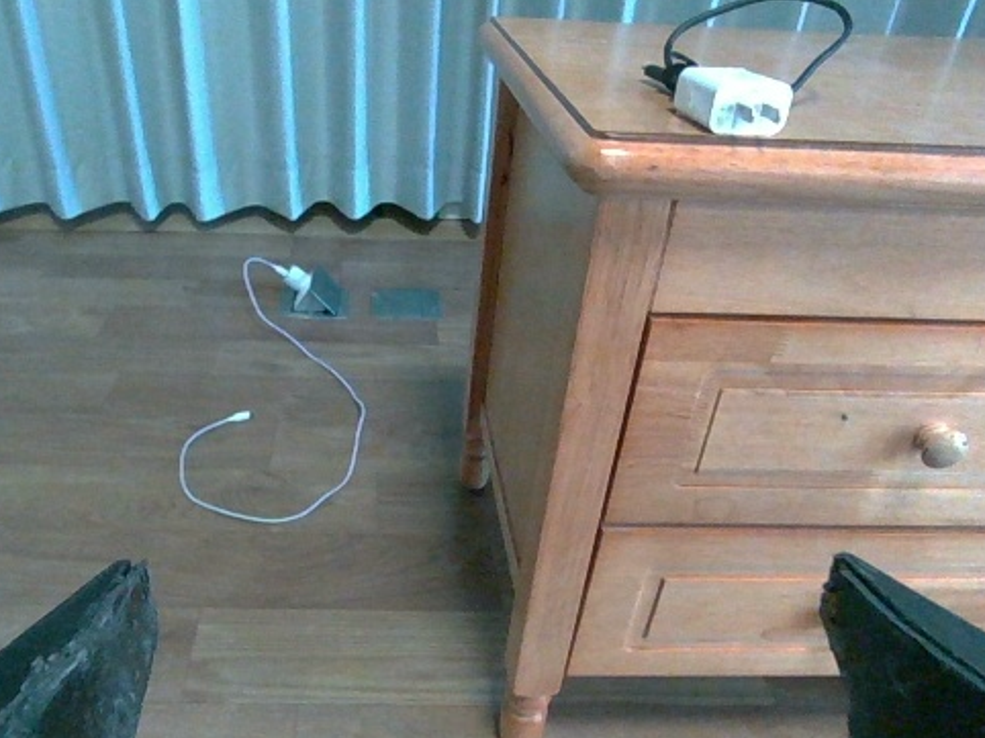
left or right to line up w/ the drawer at (767, 420)?
right

What advance is still needed to bring the fingertips level with the drawer at (767, 420)?
34.2 centimetres

